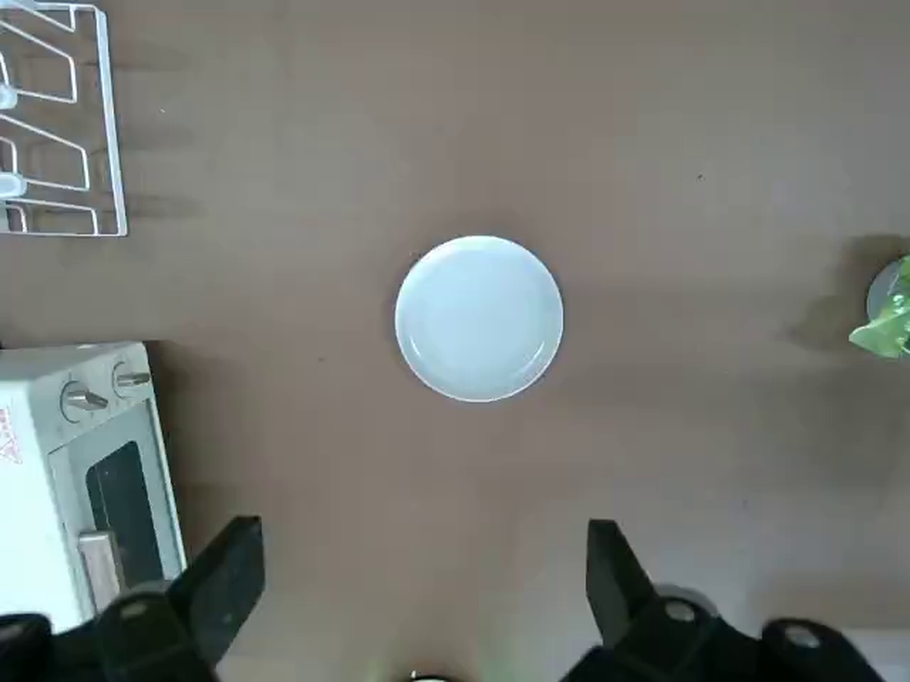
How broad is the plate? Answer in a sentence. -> I'd put it at 18.3 cm.
